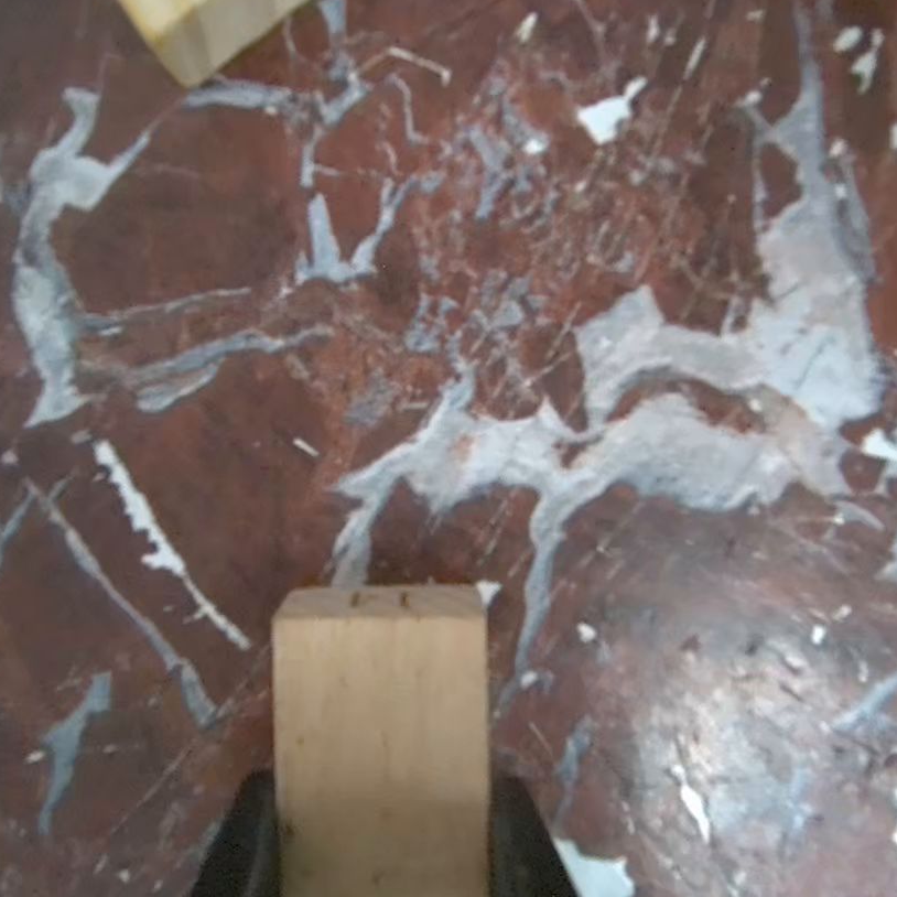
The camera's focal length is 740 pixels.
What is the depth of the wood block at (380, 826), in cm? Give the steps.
Actual span ≈ 2.3 cm
Edge pixels: (282, 829), (488, 824)
Span in the image = √((488 - 282)² + (829 - 824)²) = 206 px
Distance from the camera = focal length · actual span / span in the image = 740 · 2.3 / 206 = 8.3 cm
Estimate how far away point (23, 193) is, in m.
0.10
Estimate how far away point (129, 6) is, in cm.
8.7
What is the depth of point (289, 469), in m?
0.10
